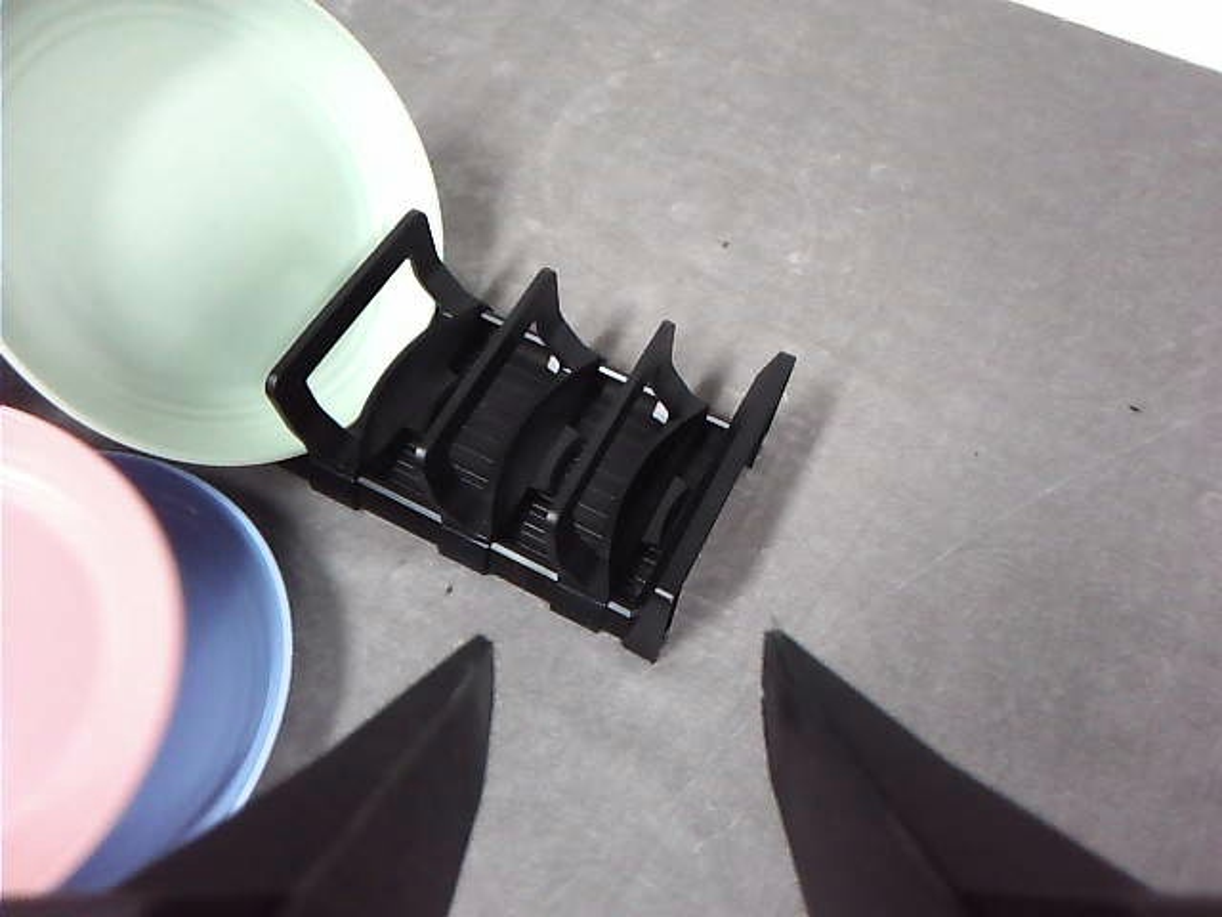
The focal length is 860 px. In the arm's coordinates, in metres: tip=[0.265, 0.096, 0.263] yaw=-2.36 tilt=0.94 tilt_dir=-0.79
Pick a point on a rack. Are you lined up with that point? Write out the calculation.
Rack: pixel (543, 470)
Going straight down, the gripper lands at: (620, 878)
Error right in the image ≈ -0.037 m
Error up in the image ≈ 0.162 m
Image right, in the arm's axes = (cos(yaw), sin(yaw)) = (cos(-2.36), sin(-2.36)) = (-0.710, -0.704)
Image up, in the arm's axes = (-sin(yaw), cos(yaw)) = (0.704, -0.710)
Move = error right · image right + error up · image up = -0.037 · (-0.710, -0.704) + 0.162 · (0.704, -0.710) = (0.140, -0.089) m
Goal = tip + move = (0.265, 0.096) + (0.140, -0.089) = (0.405, 0.007) m
Length of the move = √(0.140² + (-0.089)²) = 0.166 m
Lined up (within 0.02 m)? 0.166 ≥ 0.02, so no
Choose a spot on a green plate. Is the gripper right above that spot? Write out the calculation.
Green plate: pixel (172, 211)
Going straight down, the gripper lands at: (620, 878)
Error right in the image ≈ -0.185 m
Error up in the image ≈ 0.230 m
Image right, in the arm's axes = (cos(yaw), sin(yaw)) = (cos(-2.36), sin(-2.36)) = (-0.710, -0.704)
Image up, in the arm's axes = (-sin(yaw), cos(yaw)) = (0.704, -0.710)
Move = error right · image right + error up · image up = -0.185 · (-0.710, -0.704) + 0.230 · (0.704, -0.710) = (0.293, -0.033) m
Goal = tip + move = (0.265, 0.096) + (0.293, -0.033) = (0.558, 0.063) m
Length of the move = √(0.293² + (-0.033)²) = 0.295 m
Lined up (within 0.02 m)? 0.295 ≥ 0.02, so no
